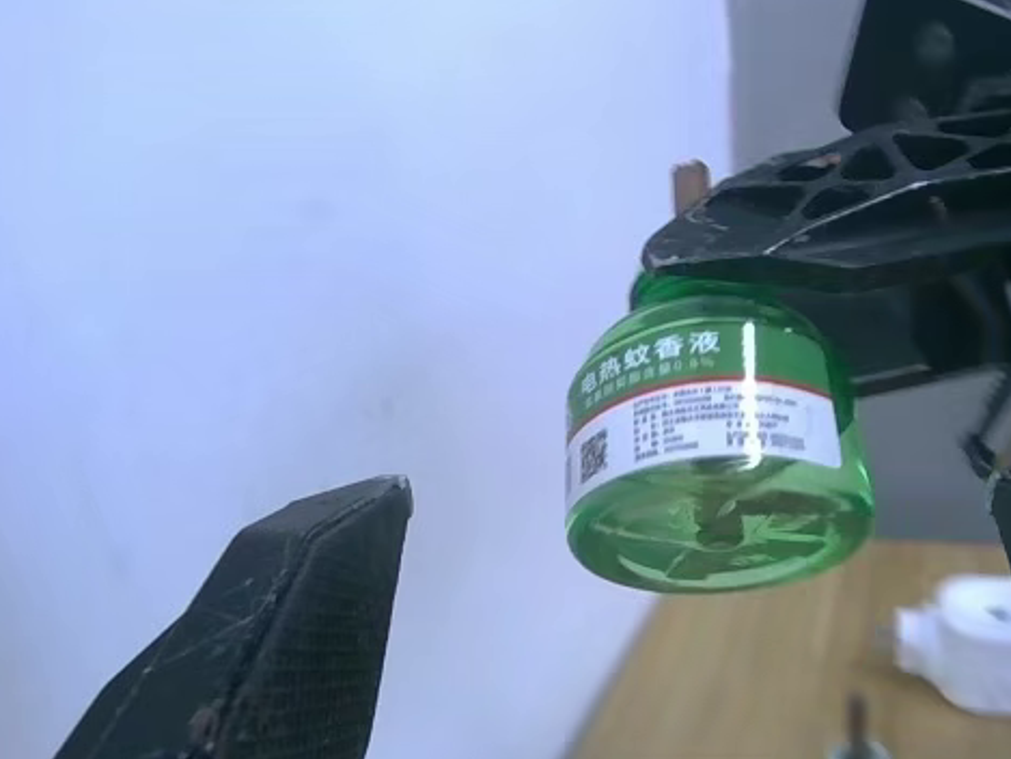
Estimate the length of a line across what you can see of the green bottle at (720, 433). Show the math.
Real span ≈ 3.7 cm
Opposite edges: (568, 433), (856, 433)
Span in the image = 856 - 568 = 288 px
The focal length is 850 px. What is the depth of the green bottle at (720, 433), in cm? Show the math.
Depth = focal length · real span / span in the image = 850 · 3.7 / 288 = 10.9 cm
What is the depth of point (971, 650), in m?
0.386
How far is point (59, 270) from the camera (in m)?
0.167
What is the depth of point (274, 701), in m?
0.064
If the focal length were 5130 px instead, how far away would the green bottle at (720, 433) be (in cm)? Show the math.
Depth = focal length · real span / span in the image = 5130 · 3.7 / 288 = 65.9 cm
